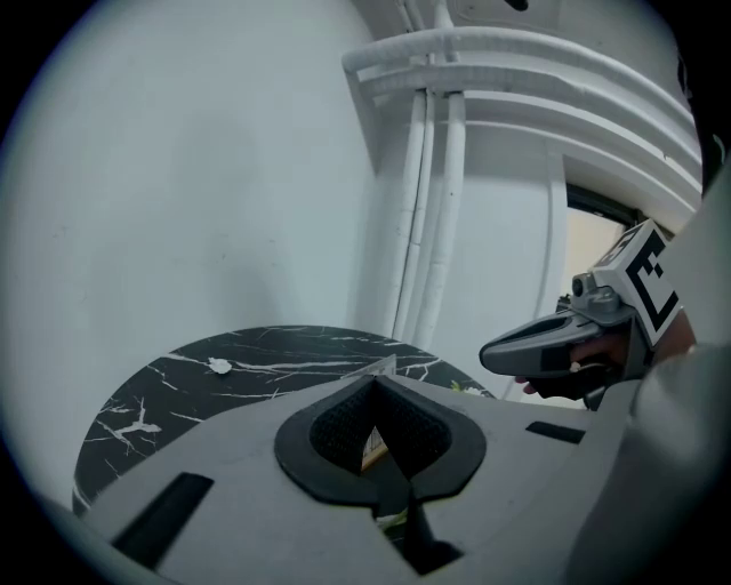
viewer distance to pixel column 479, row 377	0.817m
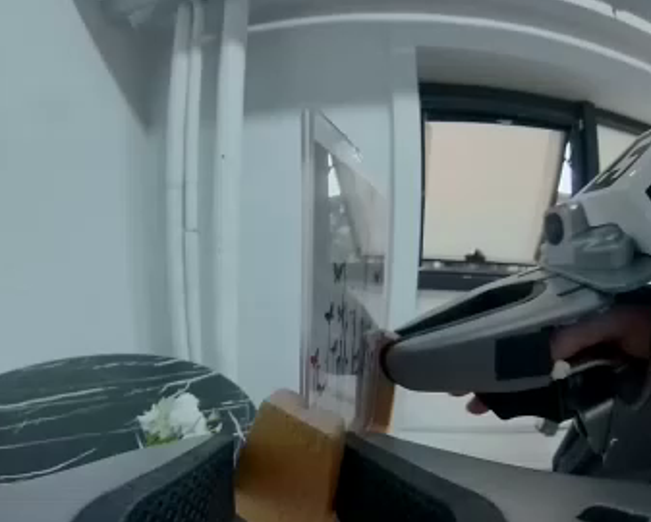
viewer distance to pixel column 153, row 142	1.061m
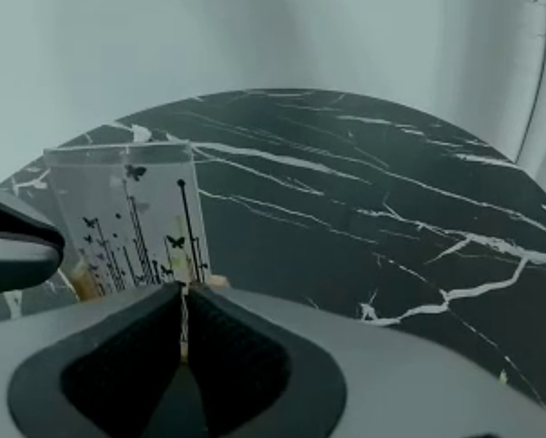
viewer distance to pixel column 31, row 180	0.340m
